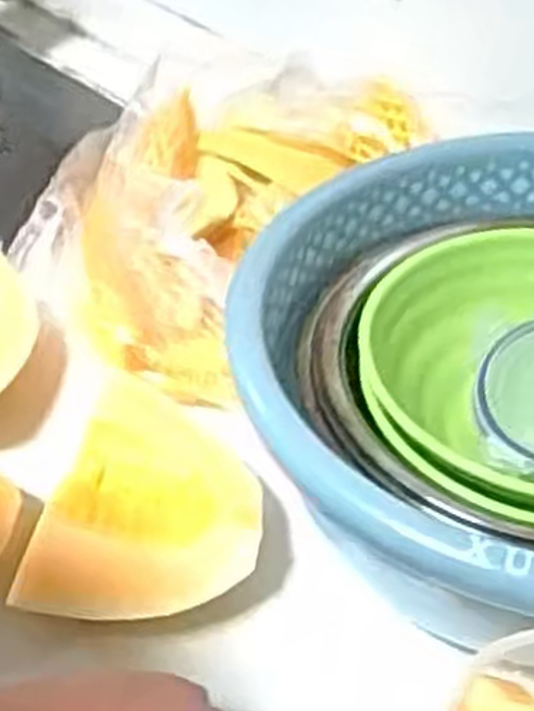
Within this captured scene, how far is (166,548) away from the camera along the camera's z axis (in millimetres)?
500

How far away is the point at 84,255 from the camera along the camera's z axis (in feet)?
2.221

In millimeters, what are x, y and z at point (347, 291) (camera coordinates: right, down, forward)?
(43, -33, 574)

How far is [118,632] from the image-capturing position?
520 mm

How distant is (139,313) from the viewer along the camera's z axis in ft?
2.090

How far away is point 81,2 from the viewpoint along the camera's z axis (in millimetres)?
1002

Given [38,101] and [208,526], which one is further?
[38,101]

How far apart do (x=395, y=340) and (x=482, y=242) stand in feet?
0.250

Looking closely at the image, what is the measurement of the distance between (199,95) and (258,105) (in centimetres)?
6.0

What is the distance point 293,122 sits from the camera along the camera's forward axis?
767mm

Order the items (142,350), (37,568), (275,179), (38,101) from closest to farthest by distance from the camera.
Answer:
(37,568) < (142,350) < (275,179) < (38,101)

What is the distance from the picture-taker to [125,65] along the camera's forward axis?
3.219ft

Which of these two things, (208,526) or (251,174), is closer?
(208,526)

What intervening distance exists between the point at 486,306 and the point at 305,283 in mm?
103

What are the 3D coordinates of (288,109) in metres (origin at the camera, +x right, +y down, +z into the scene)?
(0.015, -0.169, 0.771)

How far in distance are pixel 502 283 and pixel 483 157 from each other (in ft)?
0.243

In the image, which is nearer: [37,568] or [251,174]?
[37,568]

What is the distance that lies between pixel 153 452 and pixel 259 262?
0.108 metres

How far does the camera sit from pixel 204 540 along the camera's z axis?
1.661ft

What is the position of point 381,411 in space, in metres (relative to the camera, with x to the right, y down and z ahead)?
(0.054, 0.026, 0.505)

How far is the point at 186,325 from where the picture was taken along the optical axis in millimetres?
664

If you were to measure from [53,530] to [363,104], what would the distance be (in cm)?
38.7

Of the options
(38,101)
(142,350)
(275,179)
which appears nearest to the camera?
(142,350)
